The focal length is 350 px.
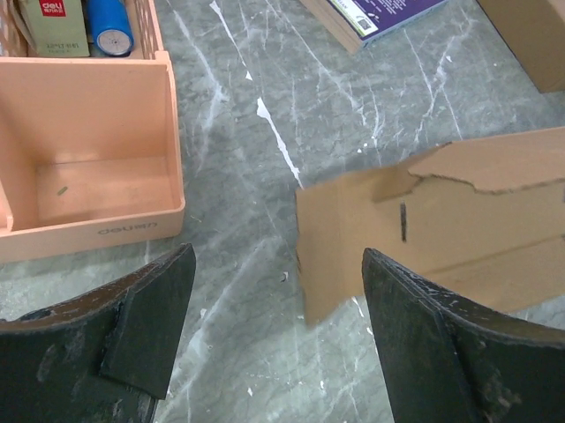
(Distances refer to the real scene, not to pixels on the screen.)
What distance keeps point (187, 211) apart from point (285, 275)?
0.264ft

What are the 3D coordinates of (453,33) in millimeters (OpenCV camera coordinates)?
(217, -229, 431)

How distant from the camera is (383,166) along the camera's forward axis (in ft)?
1.01

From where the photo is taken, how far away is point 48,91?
0.546 ft

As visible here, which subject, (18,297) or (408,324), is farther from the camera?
(18,297)

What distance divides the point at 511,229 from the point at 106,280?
32.5 cm

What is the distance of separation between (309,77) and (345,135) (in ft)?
0.22

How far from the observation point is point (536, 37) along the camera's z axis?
1.410ft

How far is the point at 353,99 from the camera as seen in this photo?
0.33 m

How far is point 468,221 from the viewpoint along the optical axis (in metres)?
0.29

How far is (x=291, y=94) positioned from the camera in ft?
1.01

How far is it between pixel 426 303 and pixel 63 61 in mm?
178

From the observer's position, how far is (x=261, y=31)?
32.8cm

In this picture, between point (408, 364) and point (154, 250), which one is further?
point (154, 250)

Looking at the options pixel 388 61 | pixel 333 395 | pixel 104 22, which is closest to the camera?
pixel 333 395

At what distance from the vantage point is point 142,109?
19.5 centimetres

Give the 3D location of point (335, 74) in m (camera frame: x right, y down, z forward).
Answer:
(0.052, -0.136, 0.335)

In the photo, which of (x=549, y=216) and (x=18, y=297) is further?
(x=549, y=216)

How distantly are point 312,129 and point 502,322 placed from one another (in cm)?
24.4

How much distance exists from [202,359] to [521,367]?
0.601ft

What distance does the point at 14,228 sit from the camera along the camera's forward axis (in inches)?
6.54

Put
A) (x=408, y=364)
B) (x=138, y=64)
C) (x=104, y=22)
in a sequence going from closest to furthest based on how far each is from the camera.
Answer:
(x=408, y=364) < (x=138, y=64) < (x=104, y=22)

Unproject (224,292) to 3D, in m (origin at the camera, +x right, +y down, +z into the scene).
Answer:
(-0.037, 0.051, 0.224)
